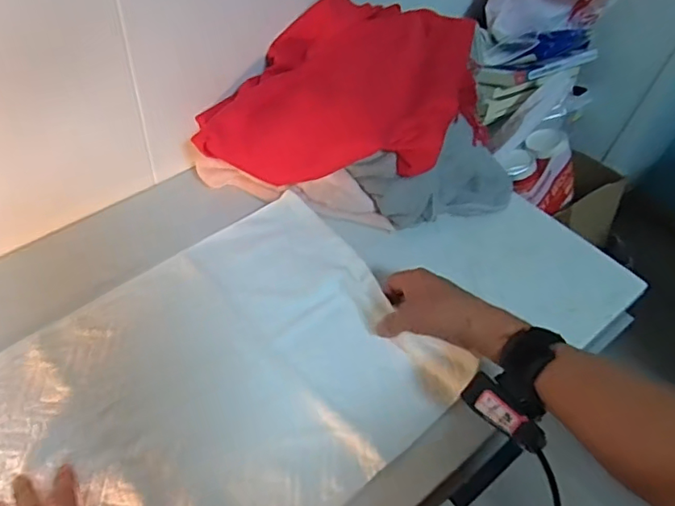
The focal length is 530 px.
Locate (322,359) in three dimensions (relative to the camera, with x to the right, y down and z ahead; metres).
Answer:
(-0.017, 0.112, 0.565)

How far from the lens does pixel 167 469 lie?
475mm

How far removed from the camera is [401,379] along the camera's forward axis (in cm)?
55.1

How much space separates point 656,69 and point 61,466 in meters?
1.03

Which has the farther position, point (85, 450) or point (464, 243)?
point (464, 243)

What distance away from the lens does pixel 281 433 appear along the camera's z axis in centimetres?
51.1

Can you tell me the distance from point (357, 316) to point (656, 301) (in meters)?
0.84

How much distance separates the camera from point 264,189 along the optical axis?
0.68 meters

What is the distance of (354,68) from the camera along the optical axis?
1.976 feet

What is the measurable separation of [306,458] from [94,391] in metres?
0.22

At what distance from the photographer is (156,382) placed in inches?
20.72

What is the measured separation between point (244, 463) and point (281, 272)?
0.731ft

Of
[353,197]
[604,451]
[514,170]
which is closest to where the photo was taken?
[604,451]

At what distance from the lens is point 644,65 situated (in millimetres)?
942

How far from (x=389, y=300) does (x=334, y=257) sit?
0.09 m

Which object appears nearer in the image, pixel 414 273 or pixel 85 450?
pixel 85 450

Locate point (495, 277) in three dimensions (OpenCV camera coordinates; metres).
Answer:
(0.186, 0.029, 0.661)

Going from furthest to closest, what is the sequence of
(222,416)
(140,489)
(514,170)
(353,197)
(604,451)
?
(514,170) > (353,197) > (222,416) > (140,489) > (604,451)

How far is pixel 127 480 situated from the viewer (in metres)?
0.46

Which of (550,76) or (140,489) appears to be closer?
(140,489)

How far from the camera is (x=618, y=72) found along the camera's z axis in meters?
0.97

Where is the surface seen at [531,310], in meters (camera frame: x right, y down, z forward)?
(0.222, 0.066, 0.648)

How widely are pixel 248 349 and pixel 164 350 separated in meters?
0.09
